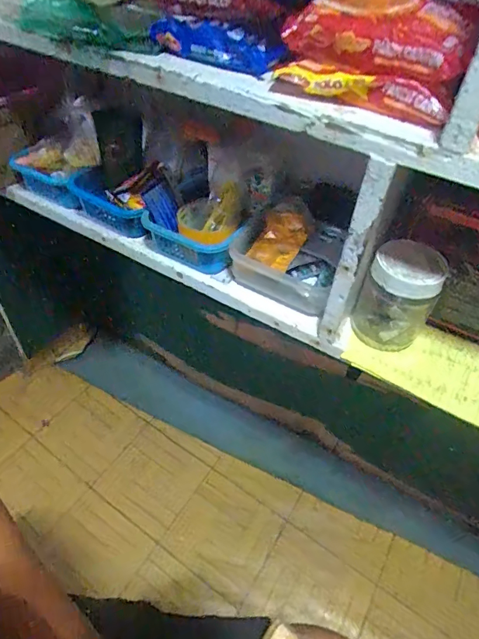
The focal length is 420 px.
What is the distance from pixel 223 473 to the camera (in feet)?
3.453

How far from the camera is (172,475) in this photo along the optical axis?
3.441 ft

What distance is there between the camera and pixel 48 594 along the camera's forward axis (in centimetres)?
29.6

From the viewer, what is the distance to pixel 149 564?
90.0 cm

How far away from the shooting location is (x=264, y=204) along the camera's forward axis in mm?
575

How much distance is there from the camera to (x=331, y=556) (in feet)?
3.057

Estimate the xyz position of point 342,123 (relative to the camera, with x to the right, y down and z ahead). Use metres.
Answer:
(0.080, -0.152, 0.330)

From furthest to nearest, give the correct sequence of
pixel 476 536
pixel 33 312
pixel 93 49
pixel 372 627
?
pixel 33 312 → pixel 476 536 → pixel 372 627 → pixel 93 49

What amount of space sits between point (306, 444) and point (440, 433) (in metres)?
0.316

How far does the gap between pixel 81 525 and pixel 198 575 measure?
0.945 ft

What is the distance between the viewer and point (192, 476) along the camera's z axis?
1042mm

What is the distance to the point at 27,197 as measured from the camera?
0.664 m

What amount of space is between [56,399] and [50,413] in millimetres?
41

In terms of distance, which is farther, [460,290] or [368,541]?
[368,541]

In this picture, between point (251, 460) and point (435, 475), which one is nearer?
point (435, 475)

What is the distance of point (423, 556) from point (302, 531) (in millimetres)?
266

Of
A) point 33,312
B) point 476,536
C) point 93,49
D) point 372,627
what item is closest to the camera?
point 93,49

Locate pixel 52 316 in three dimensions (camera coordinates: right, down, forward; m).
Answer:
(-0.492, -0.007, 1.116)

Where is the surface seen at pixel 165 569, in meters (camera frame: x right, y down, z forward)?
(-0.156, 0.527, 0.897)

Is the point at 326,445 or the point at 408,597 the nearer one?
the point at 408,597

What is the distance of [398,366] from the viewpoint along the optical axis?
46.3cm

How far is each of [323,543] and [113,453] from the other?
0.544 m

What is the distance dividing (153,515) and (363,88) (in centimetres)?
95.8
